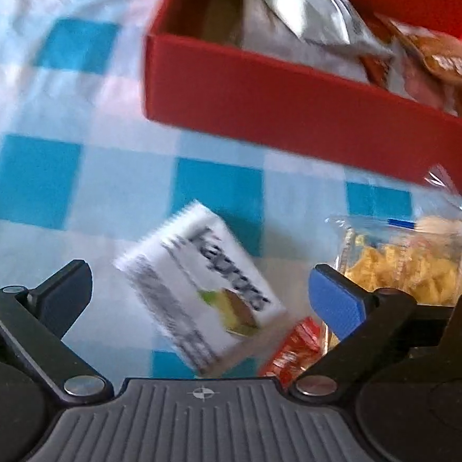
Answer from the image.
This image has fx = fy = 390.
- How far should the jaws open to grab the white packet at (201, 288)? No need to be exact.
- 6 centimeters
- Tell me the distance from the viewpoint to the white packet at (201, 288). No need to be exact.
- 19 centimeters
